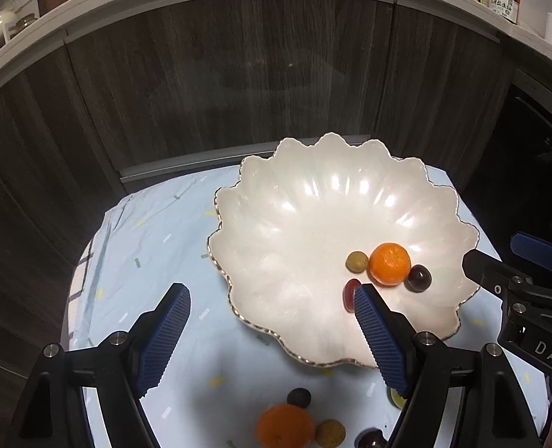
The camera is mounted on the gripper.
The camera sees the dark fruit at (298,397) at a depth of 7.4 in.
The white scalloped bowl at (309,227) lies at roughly 12.2 in from the camera.
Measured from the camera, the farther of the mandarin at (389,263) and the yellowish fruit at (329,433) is the mandarin.
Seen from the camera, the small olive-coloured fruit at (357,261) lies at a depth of 10.1 in.
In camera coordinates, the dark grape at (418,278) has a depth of 9.3 in.
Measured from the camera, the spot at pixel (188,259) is 11.3 in away.
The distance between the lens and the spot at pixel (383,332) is 3.2 in.
